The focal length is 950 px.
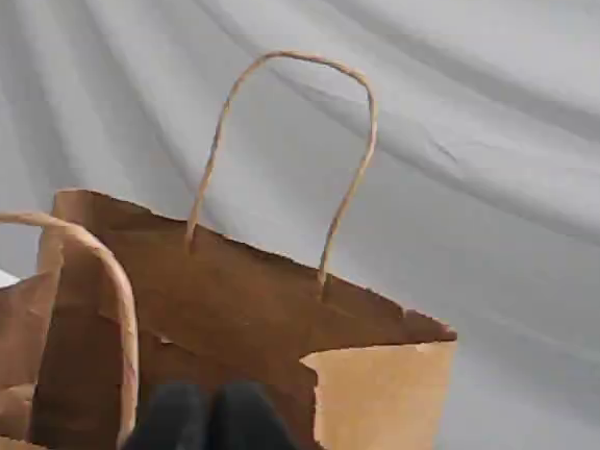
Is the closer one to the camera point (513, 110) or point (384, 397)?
point (384, 397)

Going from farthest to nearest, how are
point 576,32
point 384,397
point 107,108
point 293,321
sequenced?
point 107,108 → point 576,32 → point 293,321 → point 384,397

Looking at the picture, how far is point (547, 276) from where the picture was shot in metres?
1.138

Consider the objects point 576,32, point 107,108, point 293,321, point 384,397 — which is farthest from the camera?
point 107,108

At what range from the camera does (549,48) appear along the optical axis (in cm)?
107.7

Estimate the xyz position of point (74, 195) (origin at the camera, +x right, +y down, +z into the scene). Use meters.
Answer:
(-0.117, -0.015, 0.482)

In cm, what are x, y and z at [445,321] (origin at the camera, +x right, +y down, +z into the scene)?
(18.1, 12.1, 121.3)

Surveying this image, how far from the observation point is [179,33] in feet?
4.180

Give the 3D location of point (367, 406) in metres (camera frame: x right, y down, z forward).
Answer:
(0.025, 0.068, 0.357)

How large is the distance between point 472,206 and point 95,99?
1.835 ft

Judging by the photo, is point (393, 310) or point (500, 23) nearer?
point (393, 310)

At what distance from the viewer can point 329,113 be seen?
1.199 metres

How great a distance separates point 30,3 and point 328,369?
44.93 inches

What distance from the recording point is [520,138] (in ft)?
3.644

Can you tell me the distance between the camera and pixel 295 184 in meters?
1.231

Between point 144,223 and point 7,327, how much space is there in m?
0.099

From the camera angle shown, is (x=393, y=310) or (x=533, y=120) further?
(x=533, y=120)

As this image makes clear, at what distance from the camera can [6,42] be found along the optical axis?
1.386m

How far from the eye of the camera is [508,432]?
48.23 inches

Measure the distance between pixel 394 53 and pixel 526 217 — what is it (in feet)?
0.810

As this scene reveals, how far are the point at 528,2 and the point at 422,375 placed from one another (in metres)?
0.803

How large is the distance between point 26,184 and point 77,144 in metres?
0.125

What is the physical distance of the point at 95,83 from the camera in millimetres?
1340
